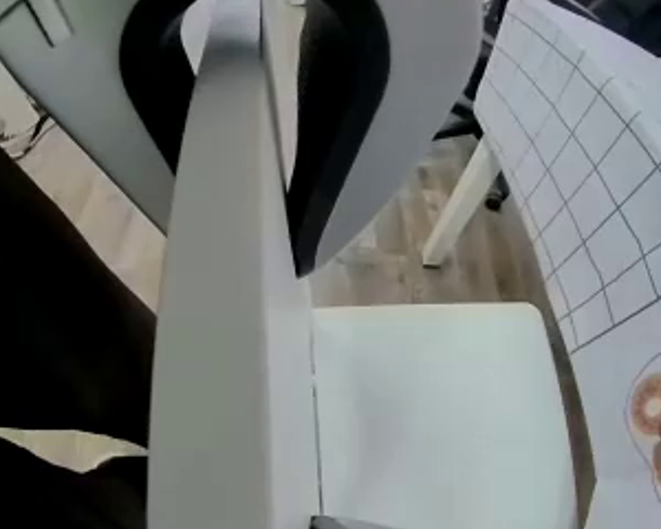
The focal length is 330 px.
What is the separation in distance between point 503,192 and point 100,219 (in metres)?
1.517

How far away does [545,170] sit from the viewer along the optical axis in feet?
1.561

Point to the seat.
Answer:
(437, 419)

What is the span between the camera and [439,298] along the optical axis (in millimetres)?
1018

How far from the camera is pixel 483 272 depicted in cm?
109.5

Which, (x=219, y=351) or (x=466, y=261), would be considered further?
(x=466, y=261)

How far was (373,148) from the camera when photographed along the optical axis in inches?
3.22

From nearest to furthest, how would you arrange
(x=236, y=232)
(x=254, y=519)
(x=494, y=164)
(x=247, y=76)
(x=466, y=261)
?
1. (x=254, y=519)
2. (x=236, y=232)
3. (x=247, y=76)
4. (x=494, y=164)
5. (x=466, y=261)

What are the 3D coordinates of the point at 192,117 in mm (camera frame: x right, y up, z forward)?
(-36, 41, 86)

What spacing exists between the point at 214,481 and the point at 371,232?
1104mm

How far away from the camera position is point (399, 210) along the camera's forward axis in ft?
3.908

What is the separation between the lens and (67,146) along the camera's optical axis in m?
1.291

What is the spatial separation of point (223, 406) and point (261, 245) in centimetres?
3.1

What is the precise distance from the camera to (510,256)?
45.31 inches

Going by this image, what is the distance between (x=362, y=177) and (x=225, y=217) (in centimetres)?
3.8

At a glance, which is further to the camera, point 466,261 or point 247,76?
point 466,261

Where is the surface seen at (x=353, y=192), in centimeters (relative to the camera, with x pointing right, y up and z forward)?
(0.6, 1.9, 9.0)

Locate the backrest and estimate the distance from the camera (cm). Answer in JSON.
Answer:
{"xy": [234, 331], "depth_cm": 5.4}

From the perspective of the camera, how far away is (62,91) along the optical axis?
0.057m
